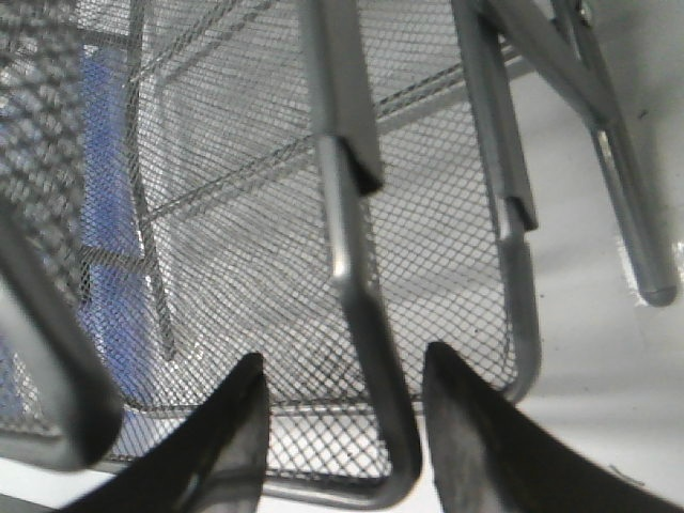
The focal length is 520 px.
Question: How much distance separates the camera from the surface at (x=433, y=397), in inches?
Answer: The camera is separated from the surface at (x=433, y=397) by 4.0 in.

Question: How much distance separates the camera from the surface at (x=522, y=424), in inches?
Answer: The range from the camera to the surface at (x=522, y=424) is 3.2 in.

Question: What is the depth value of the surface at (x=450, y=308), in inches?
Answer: The surface at (x=450, y=308) lies at roughly 8.4 in from the camera.

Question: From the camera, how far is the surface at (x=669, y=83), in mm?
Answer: Looking through the camera, the surface at (x=669, y=83) is about 167 mm away.

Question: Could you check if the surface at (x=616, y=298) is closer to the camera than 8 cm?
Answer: no

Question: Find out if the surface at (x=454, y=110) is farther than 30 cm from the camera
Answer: no

